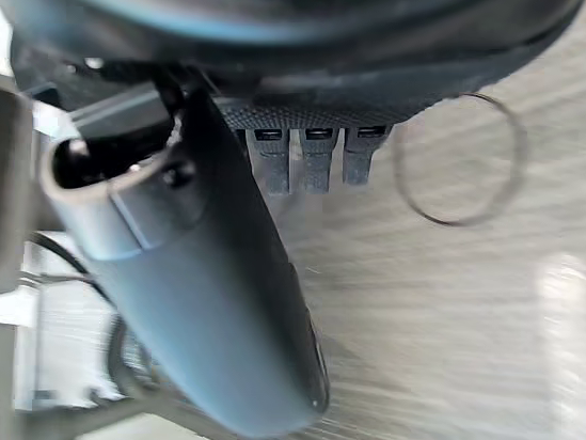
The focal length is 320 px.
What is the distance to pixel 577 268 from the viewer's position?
45.6 centimetres

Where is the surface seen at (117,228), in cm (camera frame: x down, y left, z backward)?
(0.1, 2.4, -4.5)

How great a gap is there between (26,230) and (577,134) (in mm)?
743

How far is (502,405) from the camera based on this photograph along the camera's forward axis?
1.666 feet

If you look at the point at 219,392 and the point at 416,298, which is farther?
the point at 416,298

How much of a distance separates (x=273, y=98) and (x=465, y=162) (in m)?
0.580

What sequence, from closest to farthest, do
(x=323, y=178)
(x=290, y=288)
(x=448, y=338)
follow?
(x=290, y=288), (x=323, y=178), (x=448, y=338)

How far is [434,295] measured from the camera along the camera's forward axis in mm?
582

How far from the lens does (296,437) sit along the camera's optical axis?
30.68 inches

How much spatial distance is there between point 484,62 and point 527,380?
0.607 m

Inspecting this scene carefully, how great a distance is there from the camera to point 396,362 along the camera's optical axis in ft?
2.047

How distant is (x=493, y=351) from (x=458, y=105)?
0.419m

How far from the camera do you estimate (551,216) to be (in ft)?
1.571

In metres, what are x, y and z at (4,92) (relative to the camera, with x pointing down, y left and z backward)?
(-0.148, 0.335, -0.369)

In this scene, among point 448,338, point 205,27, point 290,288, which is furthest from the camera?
point 448,338

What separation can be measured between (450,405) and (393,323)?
158 mm

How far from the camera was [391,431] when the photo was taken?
0.625 meters

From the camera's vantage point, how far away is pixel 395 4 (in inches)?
1.60

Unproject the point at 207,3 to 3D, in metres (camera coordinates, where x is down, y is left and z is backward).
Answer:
(-0.026, 0.010, -0.039)

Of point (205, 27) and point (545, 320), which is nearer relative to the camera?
point (205, 27)

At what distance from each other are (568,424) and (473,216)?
12.72 inches

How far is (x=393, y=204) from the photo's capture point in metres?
0.640

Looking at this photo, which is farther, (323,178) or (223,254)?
(323,178)
